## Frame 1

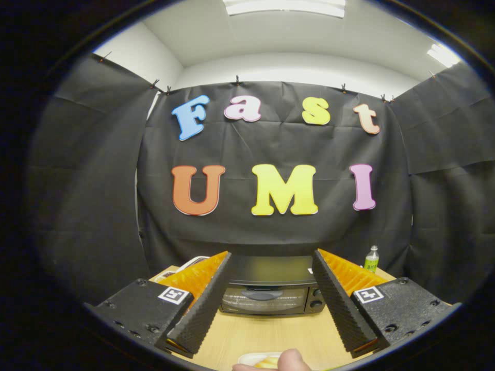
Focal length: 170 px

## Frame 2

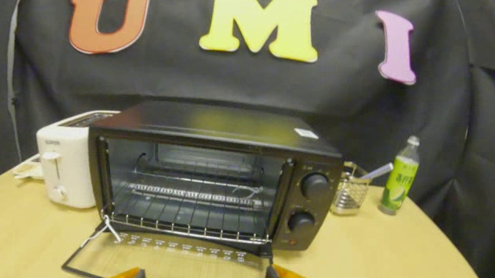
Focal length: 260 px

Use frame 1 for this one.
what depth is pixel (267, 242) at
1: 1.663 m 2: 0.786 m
2

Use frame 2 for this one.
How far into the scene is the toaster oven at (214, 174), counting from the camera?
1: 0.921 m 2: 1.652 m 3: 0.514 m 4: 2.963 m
3

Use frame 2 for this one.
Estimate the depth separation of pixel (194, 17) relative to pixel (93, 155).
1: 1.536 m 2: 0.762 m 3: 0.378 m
3

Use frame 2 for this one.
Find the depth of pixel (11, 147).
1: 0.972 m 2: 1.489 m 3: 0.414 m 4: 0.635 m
4

